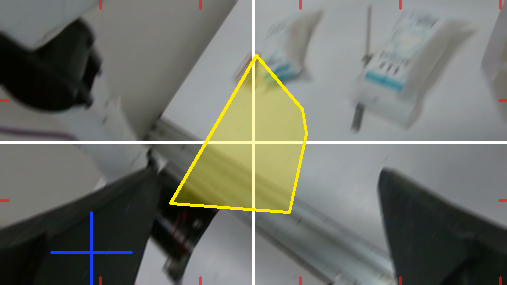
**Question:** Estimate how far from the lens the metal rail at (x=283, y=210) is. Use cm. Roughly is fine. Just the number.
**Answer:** 57

